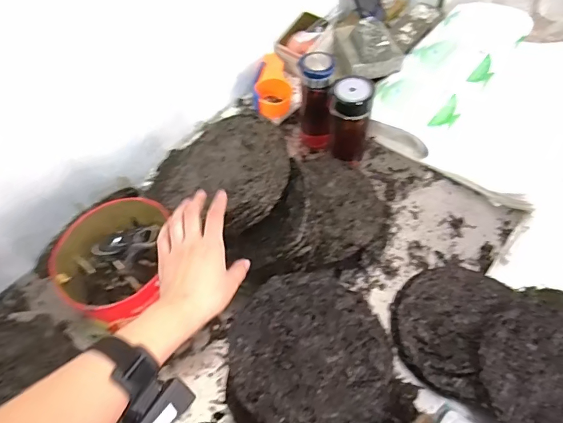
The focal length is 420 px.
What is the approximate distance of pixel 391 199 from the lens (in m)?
0.821

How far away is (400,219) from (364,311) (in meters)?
0.290

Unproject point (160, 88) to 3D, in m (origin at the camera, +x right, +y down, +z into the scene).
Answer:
(-0.232, -0.236, 0.809)

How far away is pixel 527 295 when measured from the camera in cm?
62.3

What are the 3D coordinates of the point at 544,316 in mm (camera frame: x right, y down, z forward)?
(373, 149, 597)

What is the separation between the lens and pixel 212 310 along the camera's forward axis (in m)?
0.421

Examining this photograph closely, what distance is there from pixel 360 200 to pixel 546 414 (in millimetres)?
396

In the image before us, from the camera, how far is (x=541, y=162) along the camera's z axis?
1056 mm

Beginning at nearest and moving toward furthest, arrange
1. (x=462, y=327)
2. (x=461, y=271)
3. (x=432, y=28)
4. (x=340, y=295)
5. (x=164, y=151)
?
(x=340, y=295), (x=462, y=327), (x=461, y=271), (x=164, y=151), (x=432, y=28)

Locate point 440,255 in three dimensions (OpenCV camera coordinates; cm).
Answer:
(28.2, 7.9, 74.7)

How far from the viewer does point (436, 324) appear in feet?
2.106

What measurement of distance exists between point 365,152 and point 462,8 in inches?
19.26

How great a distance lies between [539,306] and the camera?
605 mm

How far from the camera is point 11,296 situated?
74.3 cm

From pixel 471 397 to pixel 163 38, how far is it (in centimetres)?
76.2

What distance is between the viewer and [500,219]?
785 millimetres

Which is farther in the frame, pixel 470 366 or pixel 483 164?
pixel 483 164

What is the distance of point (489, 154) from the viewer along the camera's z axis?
1.132 m

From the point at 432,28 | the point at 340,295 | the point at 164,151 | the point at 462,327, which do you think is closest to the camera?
the point at 340,295

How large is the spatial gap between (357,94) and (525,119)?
0.575m

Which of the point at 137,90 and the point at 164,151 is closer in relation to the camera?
the point at 137,90

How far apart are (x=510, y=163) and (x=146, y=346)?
41.78 inches

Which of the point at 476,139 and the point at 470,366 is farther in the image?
the point at 476,139
